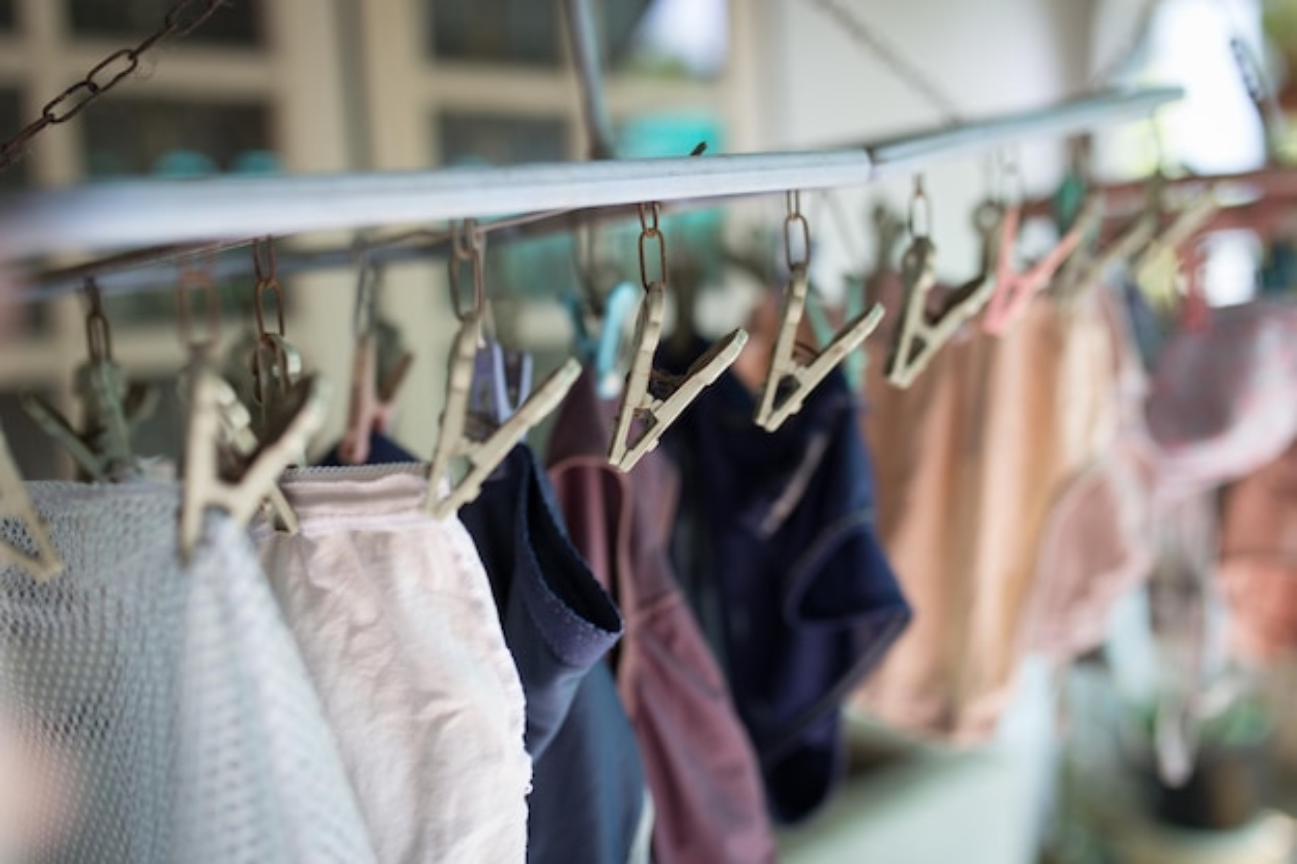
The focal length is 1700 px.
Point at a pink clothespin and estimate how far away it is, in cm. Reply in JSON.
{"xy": [1034, 274], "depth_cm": 83.8}
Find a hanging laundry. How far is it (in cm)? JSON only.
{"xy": [784, 574], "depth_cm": 100.5}
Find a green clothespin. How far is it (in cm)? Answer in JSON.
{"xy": [98, 405], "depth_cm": 77.7}
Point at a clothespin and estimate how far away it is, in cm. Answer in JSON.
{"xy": [463, 394], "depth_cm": 62.1}
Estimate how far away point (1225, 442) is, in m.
1.036
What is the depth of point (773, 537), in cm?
100.1
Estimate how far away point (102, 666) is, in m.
0.651
